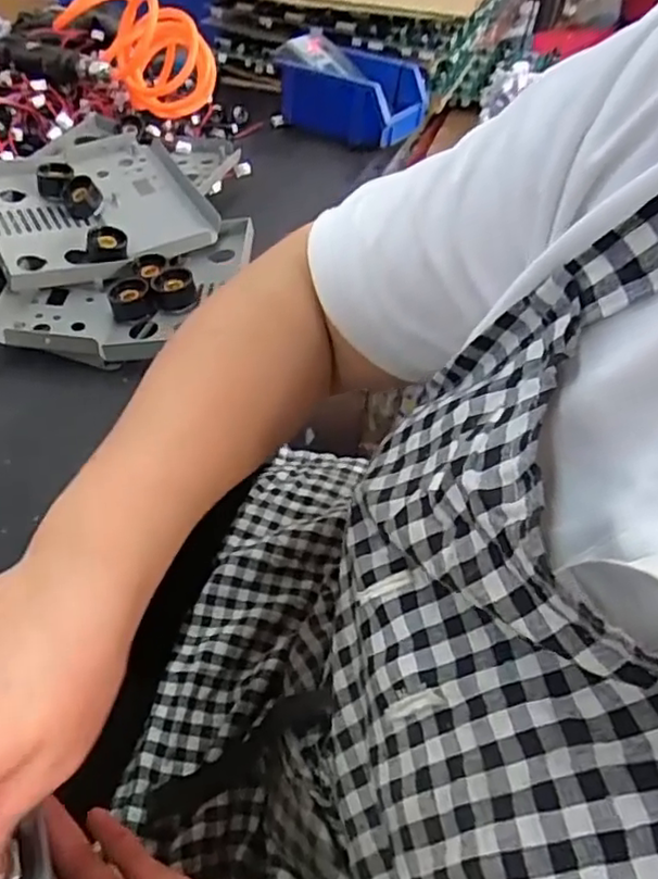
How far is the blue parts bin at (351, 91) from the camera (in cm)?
82.5
